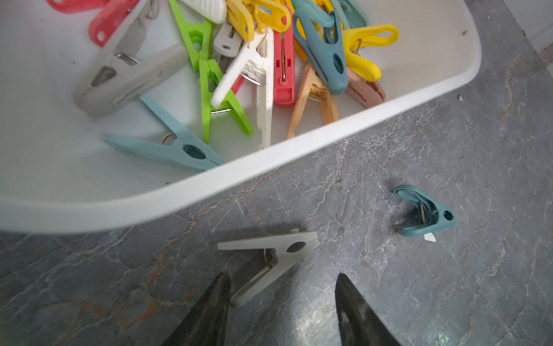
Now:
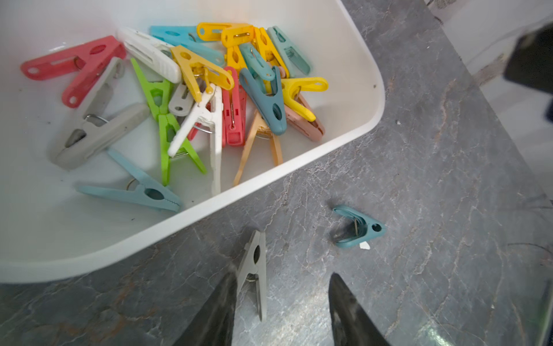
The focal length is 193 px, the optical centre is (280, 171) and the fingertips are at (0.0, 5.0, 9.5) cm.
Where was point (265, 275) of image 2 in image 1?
[317, 263]
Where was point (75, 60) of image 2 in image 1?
out of view
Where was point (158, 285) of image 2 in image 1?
[196, 264]
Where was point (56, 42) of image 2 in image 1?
out of view
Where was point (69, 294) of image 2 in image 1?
[93, 267]
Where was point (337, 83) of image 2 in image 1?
[403, 38]
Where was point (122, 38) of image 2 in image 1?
out of view
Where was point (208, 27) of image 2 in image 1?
out of view
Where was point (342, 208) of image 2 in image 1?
[407, 189]
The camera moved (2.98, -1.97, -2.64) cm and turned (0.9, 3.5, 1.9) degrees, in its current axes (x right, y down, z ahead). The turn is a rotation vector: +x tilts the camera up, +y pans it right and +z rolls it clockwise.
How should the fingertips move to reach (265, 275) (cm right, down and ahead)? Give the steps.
Match in image 1: (317, 263)
Lens distortion: small
Corrected for the turn = (317, 263) rotated by (-0.9, -3.5, -1.9) degrees = (308, 265)
Disparity in x = 308 − 265 = 43 px
Pixels from centre = 308 − 280 = 28 px
Depth = (focal length × move right − pixels from centre × move ahead) ÷ disparity = (193 × 2.98 − 28 × (-2.64)) ÷ 43 = (575.14 − (-73.92)) ÷ 43 = 649.06 ÷ 43 = 15.1 cm
Right of the camera ≈ -1.2 cm
Down from the camera ≈ 7.6 cm
From the fingertips = (right, down, depth) − fingertips = (-1.2, 7.6, 15.1) − (0.0, 5.0, 9.5) = (-1.2, 2.6, 5.6) cm
Between the fingers? no
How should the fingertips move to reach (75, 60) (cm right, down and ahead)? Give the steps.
Match in image 1: out of view, so can't triangulate
Depth by eye ≈ 12.9 cm
Right of the camera ≈ -13.8 cm
Down from the camera ≈ -6.9 cm
From the fingertips = (right, down, depth) − fingertips = (-13.8, -6.9, 12.9) − (0.0, 5.0, 9.5) = (-13.8, -11.9, 3.4) cm
Between the fingers? no
